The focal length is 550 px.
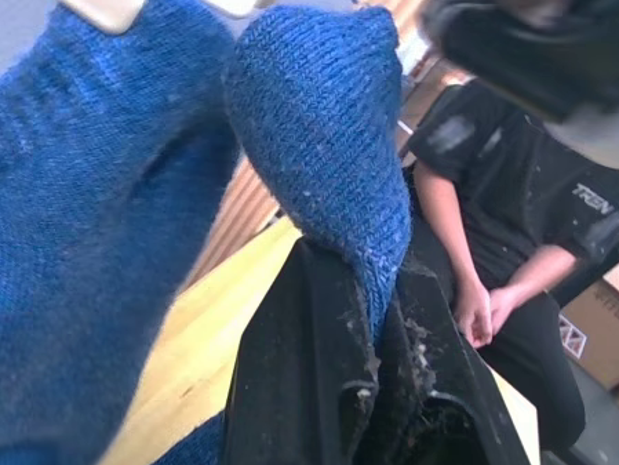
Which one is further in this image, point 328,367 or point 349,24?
point 349,24

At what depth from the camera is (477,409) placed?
6.1 centimetres

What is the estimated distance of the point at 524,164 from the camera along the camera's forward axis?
97.9cm

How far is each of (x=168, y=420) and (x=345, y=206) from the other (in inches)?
9.87

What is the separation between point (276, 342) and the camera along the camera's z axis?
0.07 m

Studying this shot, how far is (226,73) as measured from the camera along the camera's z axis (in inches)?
3.15

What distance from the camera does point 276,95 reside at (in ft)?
0.25

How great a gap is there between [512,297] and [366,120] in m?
1.00

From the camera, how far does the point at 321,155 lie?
0.07 metres

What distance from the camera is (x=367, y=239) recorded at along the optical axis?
73 millimetres

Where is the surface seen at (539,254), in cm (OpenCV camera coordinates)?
(43.2, 4.2, 102.9)

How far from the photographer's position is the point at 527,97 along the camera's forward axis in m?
0.10

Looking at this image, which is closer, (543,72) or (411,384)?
(411,384)

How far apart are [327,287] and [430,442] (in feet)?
0.07

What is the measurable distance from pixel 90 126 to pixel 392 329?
0.196 ft

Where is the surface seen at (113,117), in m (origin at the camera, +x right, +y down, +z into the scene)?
(-0.033, -0.019, 0.091)

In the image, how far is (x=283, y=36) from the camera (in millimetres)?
76

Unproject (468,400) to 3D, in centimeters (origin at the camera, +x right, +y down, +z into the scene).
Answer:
(1.8, 1.9, 6.1)

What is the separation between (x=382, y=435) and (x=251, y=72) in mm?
51
